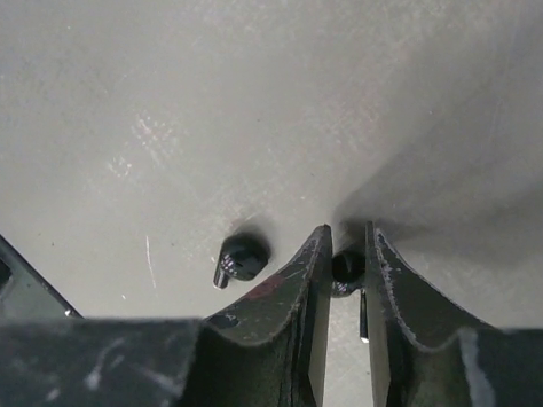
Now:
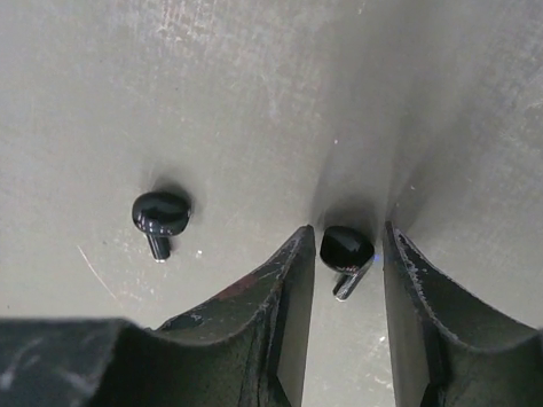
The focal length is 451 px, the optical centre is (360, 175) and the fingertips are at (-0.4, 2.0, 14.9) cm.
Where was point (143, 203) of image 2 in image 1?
[231, 247]
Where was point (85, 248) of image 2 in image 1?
[152, 239]
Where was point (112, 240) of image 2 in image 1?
[181, 246]
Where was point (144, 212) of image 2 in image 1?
[232, 255]
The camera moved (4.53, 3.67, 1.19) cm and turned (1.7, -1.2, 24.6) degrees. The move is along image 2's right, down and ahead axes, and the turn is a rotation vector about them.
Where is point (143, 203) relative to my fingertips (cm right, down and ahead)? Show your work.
Same point in image 1: (231, 247)
Lens distortion: small
Without the rotation = (231, 247) rotated by (-1.7, 1.2, -24.6) degrees = (285, 305)
Parallax in x = 285 - 143 = 142 px
Pixels from centre = 285 - 360 = -75 px
Depth = (focal length * move right - pixels from centre * move ahead) / parallax = (451 * 4.53 - (-75) * 1.19) / 142 = (2043.03 - (-89.25)) / 142 = 2132.28 / 142 = 15.0 cm
Right of the camera = (x - centre x) * depth / focal length = (143 - 360) * 15.0 / 451 = -7.2 cm
Down from the camera = (y - centre y) * depth / focal length = (203 - 175) * 15.0 / 451 = 0.9 cm
From the fingertips = (right, down, depth) - fingertips = (-7.2, 0.9, 15.0) - (-0.4, 2.0, 14.9) = (-6.8, -1.1, 0.1) cm
If I closed now, would that point be between the fingertips? no
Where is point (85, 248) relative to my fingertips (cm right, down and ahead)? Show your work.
Same point in image 1: (152, 239)
Lens distortion: small
Without the rotation = (152, 239) rotated by (-1.7, 1.2, -24.6) degrees = (210, 331)
Parallax in x = 210 - 85 = 125 px
Pixels from centre = 210 - 360 = -150 px
Depth = (focal length * move right - pixels from centre * move ahead) / parallax = (451 * 4.53 - (-150) * 1.19) / 125 = (2043.03 - (-178.5)) / 125 = 2221.53 / 125 = 17.8 cm
Right of the camera = (x - centre x) * depth / focal length = (85 - 360) * 17.8 / 451 = -10.9 cm
Down from the camera = (y - centre y) * depth / focal length = (248 - 175) * 17.8 / 451 = 2.9 cm
From the fingertips = (right, down, depth) - fingertips = (-10.9, 2.9, 17.8) - (-0.4, 2.0, 14.9) = (-10.5, 0.9, 2.9) cm
If I closed now, would that point be between the fingertips? no
